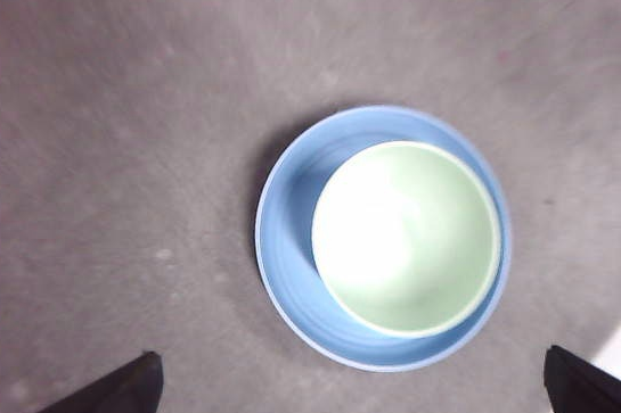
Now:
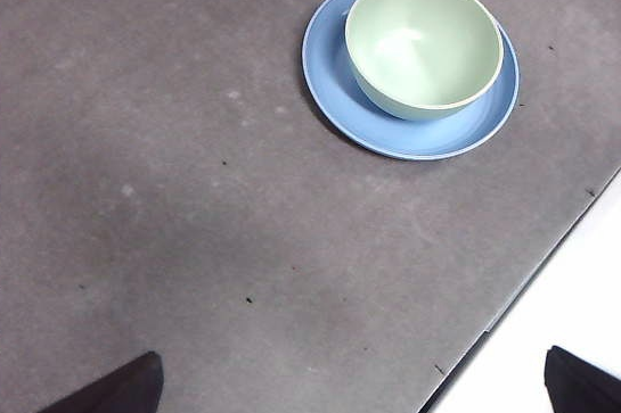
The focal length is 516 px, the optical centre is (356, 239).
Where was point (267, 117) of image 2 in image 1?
[204, 288]
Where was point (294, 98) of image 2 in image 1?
[240, 261]
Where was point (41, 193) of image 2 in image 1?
out of view
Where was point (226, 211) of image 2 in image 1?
out of view
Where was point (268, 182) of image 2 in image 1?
[198, 379]
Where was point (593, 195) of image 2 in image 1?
hidden
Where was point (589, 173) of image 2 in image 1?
hidden
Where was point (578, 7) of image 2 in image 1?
[588, 147]
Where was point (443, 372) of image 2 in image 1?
out of view
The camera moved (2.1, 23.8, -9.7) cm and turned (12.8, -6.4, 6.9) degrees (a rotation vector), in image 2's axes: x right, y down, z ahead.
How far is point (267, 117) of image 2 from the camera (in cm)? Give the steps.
In image 1: (204, 288)
Lens distortion: small
With the camera's turn undone = (204, 288) rotated by (-12.8, 6.4, -6.9) degrees = (273, 421)
Shift in y = 421 - 117 = 304 px
Pixels from centre = 421 - 239 = 182 px
Depth = (focal length * move down - pixels from centre * move ahead) / shift = (516 * 23.8 - 182 * (-9.7)) / 304 = (12280.8 - (-1765.4)) / 304 = 14046.2 / 304 = 46.2 cm
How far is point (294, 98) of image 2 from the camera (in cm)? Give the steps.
In image 1: (240, 261)
Lens distortion: small
With the camera's turn undone = (240, 261) rotated by (-12.8, 6.4, -6.9) degrees = (307, 389)
Shift in y = 389 - 98 = 291 px
Pixels from centre = 389 - 239 = 150 px
Depth = (focal length * move down - pixels from centre * move ahead) / shift = (516 * 23.8 - 150 * (-9.7)) / 291 = (12280.8 - (-1455)) / 291 = 13735.8 / 291 = 47.2 cm
